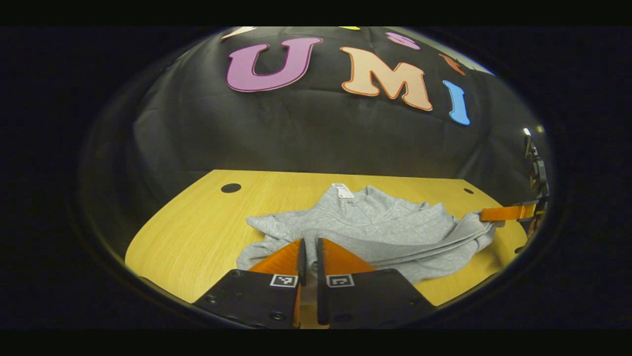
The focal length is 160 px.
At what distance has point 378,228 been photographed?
10.36 inches

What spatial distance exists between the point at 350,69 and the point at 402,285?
61.3 cm

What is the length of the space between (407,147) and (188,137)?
89.2cm

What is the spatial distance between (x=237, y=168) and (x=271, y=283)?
568 millimetres

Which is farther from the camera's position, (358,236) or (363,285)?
(358,236)

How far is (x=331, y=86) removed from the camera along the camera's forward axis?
43.3 centimetres

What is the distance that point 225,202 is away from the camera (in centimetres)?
34.7

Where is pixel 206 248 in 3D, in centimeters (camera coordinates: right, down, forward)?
(-19.1, 13.1, 20.0)

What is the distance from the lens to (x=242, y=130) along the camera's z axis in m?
0.485

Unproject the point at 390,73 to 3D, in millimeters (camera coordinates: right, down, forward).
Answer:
(273, -452, 403)

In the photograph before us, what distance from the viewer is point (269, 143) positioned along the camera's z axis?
51.5 centimetres

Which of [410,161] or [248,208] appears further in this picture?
[410,161]

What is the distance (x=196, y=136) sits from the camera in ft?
1.517

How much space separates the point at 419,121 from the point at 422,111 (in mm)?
56

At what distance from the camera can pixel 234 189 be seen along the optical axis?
417 millimetres

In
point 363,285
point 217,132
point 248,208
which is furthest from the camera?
point 217,132

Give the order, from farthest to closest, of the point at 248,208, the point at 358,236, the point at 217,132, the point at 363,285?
1. the point at 217,132
2. the point at 248,208
3. the point at 358,236
4. the point at 363,285

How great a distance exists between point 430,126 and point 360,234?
2.062 feet

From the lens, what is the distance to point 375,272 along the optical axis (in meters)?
0.080

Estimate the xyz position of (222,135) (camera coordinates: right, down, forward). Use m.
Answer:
(-0.348, -0.194, 0.482)

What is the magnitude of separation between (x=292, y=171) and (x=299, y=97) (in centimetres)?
29.7

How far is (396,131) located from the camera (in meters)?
0.514
